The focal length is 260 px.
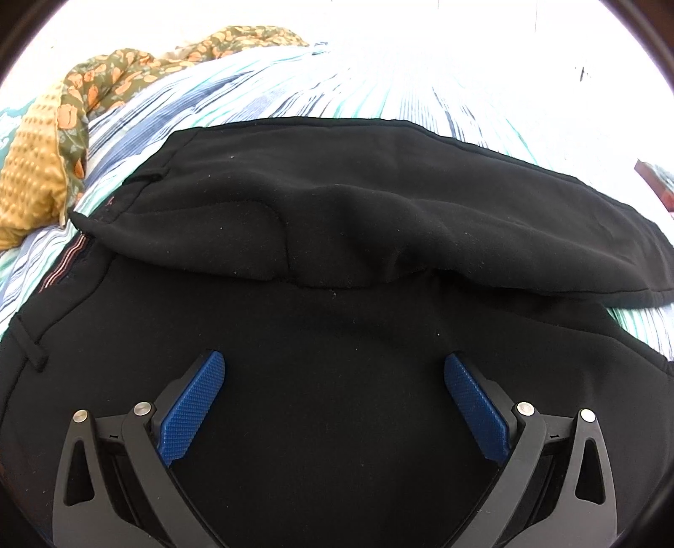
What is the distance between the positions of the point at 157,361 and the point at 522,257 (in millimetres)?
161

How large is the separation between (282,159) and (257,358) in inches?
5.09

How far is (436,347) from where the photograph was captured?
9.5 centimetres

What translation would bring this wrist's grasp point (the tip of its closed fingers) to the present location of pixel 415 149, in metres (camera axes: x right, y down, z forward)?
(0.062, -0.133, 0.042)

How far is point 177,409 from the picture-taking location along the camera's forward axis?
0.063m

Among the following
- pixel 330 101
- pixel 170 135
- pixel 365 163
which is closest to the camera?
pixel 365 163

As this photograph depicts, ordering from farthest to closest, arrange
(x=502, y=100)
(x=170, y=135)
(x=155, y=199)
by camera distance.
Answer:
(x=502, y=100), (x=170, y=135), (x=155, y=199)

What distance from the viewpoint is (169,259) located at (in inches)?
3.85

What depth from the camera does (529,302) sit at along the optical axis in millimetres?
94

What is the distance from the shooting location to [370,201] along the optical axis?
9.1 centimetres

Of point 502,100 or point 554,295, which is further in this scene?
point 502,100

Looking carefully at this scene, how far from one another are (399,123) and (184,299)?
22.0 cm

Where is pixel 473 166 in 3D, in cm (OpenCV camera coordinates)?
(10.4, -8.4, 16.2)

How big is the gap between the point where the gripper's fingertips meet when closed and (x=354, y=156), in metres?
0.124

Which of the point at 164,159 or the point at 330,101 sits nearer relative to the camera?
the point at 164,159

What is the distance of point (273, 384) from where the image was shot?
9.1cm

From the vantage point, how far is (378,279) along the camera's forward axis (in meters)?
0.101

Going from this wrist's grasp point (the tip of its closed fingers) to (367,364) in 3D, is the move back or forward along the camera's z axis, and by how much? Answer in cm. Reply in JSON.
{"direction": "back", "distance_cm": 3.7}

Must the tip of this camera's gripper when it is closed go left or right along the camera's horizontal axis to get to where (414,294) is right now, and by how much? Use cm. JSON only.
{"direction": "right", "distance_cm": 3.3}

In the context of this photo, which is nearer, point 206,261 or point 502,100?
point 206,261

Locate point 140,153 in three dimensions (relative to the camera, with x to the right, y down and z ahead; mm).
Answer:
(-228, -147, 215)

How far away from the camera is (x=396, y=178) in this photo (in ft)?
0.495

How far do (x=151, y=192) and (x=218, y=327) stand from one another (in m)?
0.106

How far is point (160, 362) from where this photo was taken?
92 mm

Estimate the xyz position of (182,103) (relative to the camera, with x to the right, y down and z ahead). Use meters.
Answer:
(-0.247, -0.285, 0.295)

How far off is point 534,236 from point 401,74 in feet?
2.044

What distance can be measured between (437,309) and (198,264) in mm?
102
